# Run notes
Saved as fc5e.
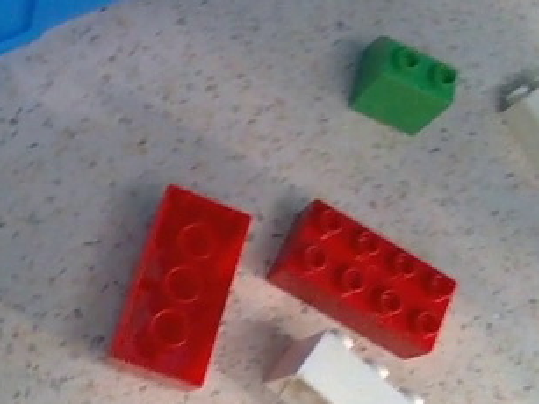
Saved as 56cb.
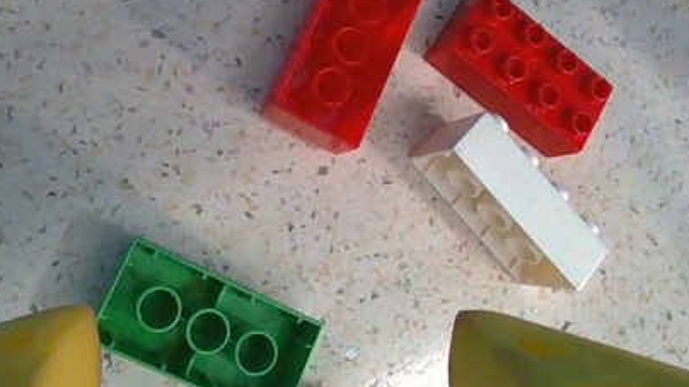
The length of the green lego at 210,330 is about 6 centimetres.
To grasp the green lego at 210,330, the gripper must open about 3 centimetres.
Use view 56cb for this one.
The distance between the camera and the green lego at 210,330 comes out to 20 centimetres.
